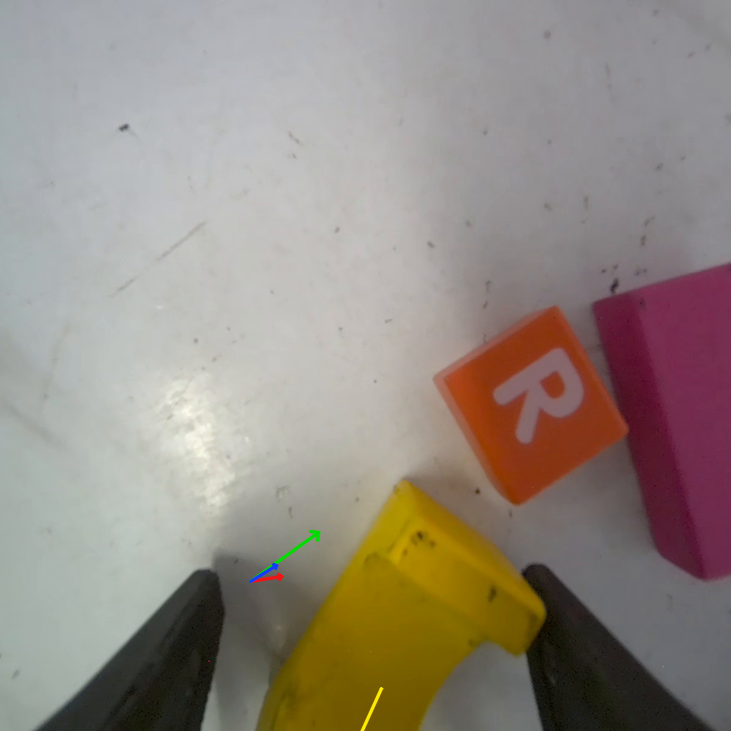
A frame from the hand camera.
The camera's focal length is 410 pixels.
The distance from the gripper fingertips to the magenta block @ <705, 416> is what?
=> Around 8.3 centimetres.
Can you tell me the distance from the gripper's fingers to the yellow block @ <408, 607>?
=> Around 1.8 centimetres.
